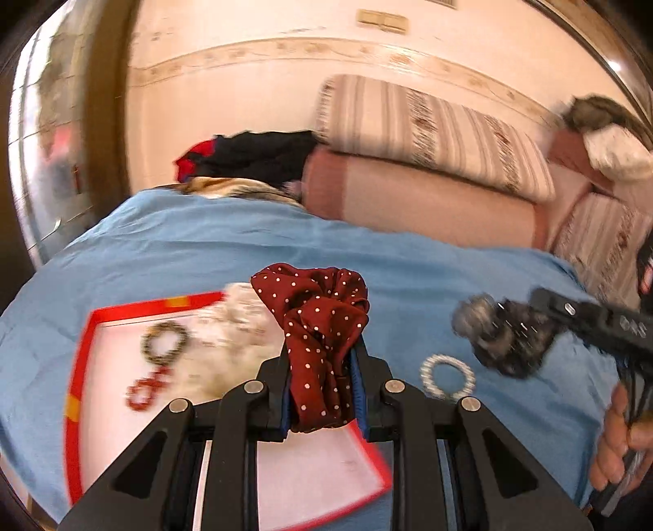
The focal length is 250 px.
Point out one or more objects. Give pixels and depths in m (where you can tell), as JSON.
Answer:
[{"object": "red-rimmed white tray", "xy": [80, 368]}, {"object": "pink bolster", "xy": [409, 205], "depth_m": 0.601}, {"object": "dark bead bracelet", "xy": [165, 340]}, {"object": "red bead bracelet", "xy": [145, 390]}, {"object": "pearl bracelet", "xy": [446, 376]}, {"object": "cream scrunchie", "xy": [232, 346], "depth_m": 0.218}]

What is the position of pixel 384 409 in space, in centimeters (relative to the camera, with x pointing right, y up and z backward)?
(2.0, -4.4, -7.2)

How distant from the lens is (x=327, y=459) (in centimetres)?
16.7

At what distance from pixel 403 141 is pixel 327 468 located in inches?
24.12

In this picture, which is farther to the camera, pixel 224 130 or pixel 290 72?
pixel 224 130

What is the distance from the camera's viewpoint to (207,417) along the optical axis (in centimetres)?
6.7

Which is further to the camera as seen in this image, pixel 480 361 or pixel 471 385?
pixel 480 361

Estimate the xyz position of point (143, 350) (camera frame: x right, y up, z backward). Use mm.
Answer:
(-201, -84, -214)

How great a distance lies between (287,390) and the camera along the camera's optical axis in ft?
0.27

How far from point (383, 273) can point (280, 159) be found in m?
0.49

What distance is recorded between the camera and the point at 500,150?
20.50 inches

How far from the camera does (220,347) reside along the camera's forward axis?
0.21 metres

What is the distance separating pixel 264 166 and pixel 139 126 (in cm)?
76.0

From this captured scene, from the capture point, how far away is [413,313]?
1.108 ft

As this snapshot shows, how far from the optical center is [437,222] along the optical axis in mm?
609

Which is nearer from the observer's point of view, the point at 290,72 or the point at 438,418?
the point at 438,418

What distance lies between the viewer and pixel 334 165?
60.6cm

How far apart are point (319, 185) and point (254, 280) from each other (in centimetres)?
55.3
